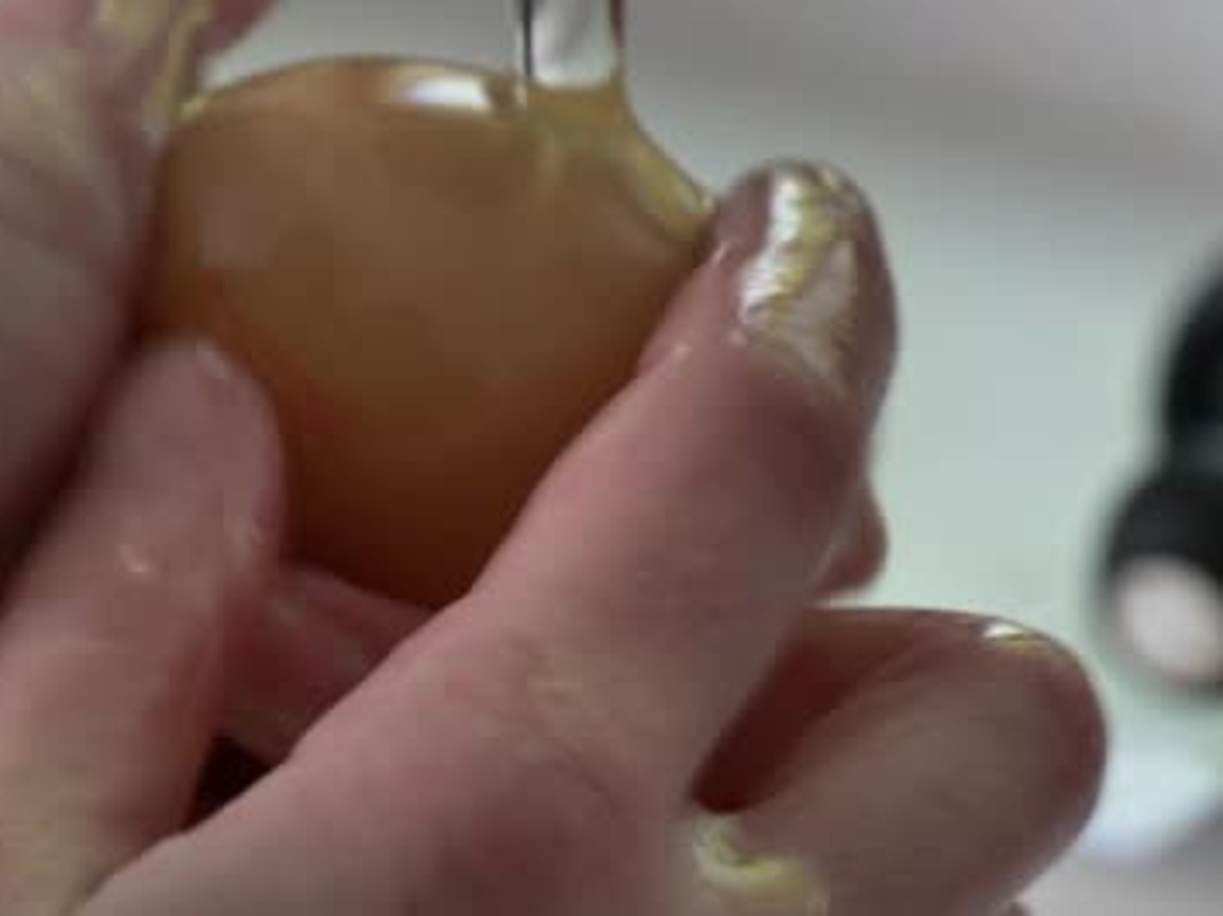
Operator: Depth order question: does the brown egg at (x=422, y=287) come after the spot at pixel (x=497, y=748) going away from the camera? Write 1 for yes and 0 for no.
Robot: 1
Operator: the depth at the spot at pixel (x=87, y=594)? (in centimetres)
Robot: 32.1
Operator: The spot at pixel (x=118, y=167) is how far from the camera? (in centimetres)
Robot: 34.5
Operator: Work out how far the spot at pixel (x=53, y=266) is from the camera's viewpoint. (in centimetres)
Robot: 34.1
